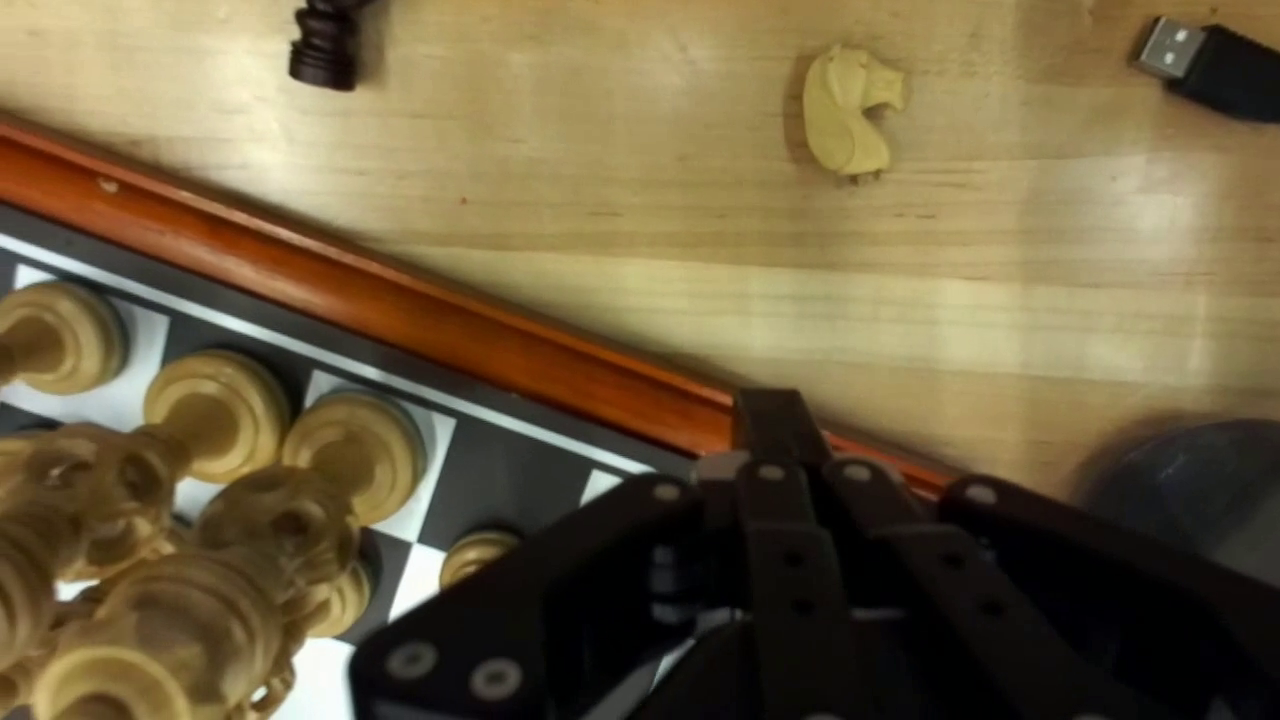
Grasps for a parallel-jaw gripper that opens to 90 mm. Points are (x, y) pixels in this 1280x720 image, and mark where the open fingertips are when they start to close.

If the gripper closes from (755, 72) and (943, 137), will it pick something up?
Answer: Yes

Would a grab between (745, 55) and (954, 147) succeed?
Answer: Yes

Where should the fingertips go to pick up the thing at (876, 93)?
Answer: [[827, 2], [861, 214]]

